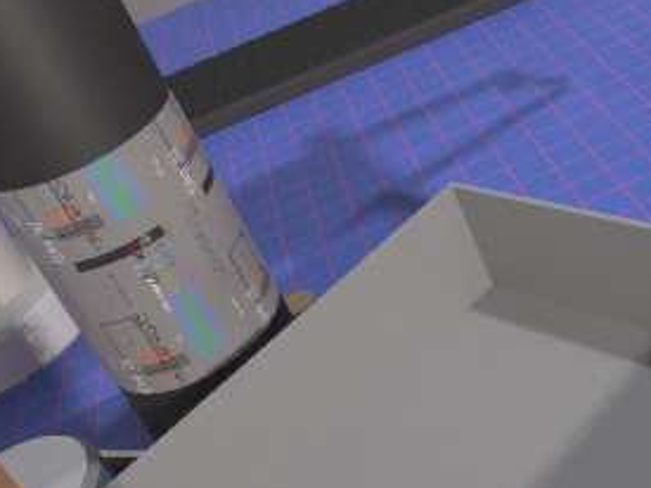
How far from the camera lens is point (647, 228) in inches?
16.88

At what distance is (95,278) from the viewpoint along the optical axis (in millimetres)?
488

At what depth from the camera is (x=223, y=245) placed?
50.8 cm

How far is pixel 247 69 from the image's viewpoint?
0.89 meters

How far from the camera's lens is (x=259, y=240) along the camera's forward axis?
689 mm

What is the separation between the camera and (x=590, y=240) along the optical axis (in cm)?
46.2

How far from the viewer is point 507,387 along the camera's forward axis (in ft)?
1.58
